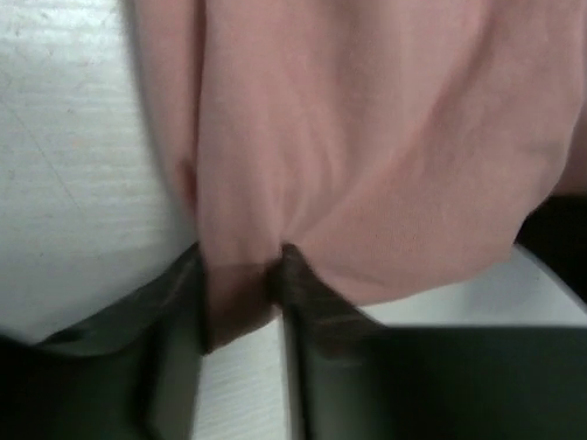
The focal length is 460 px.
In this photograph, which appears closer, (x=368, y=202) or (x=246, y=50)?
(x=246, y=50)

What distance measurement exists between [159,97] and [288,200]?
50 millimetres

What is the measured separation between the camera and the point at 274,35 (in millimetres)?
133

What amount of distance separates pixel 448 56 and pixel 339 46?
5.2cm

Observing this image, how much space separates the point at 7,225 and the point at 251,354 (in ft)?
0.312

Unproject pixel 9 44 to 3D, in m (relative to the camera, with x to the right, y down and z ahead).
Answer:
(-0.070, -0.043, 0.106)

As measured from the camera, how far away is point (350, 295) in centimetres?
17.8

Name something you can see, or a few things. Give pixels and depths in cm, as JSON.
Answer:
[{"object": "pink t-shirt", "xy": [385, 116], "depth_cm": 15.3}]

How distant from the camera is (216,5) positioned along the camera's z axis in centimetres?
12.0

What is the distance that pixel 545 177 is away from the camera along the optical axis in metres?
0.194

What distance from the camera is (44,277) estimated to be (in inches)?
4.96

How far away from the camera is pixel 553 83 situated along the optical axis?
7.45 inches

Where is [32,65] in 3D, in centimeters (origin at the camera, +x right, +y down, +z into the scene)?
(-6.7, -3.9, 11.0)

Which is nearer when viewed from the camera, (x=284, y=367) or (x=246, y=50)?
(x=246, y=50)

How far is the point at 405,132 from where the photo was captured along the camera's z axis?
0.165m

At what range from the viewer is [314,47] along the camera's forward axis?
0.140 m

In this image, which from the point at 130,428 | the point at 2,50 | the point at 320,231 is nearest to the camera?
the point at 130,428

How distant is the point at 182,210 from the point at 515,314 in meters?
0.201
